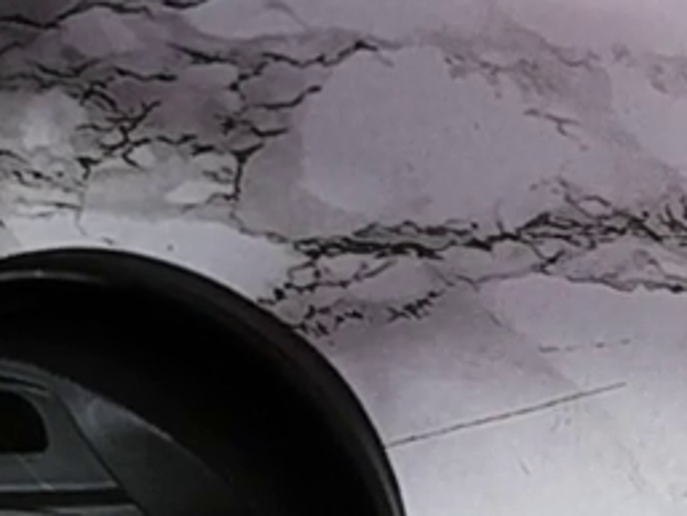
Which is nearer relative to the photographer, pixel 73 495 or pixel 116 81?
pixel 73 495

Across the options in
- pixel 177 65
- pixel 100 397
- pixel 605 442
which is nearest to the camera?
pixel 100 397

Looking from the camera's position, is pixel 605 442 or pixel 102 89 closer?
pixel 605 442

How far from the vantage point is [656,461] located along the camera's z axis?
0.205 metres

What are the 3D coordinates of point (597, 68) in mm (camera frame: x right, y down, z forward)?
(62, -45, 215)

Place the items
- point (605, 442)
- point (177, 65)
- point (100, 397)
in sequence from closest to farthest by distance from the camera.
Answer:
point (100, 397)
point (605, 442)
point (177, 65)

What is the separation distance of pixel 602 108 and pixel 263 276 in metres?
0.091

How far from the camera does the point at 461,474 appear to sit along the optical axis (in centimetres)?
21.1

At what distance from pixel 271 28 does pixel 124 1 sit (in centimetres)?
4.2

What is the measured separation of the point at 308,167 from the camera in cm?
22.2

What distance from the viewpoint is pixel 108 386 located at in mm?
93

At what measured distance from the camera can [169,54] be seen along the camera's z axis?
0.230 m

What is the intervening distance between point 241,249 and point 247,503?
0.445ft

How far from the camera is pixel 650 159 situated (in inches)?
8.33

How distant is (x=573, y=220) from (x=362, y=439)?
0.125m

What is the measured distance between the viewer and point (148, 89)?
0.754ft

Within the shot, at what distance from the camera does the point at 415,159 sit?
0.719ft

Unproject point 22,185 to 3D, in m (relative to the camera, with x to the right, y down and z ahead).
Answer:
(-0.084, -0.019, 0.232)

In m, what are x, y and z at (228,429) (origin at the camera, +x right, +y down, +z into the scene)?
(-0.012, 0.018, 0.096)

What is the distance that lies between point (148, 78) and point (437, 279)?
0.089 metres

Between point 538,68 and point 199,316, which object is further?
point 538,68

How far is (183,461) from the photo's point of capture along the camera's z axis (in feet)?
0.298
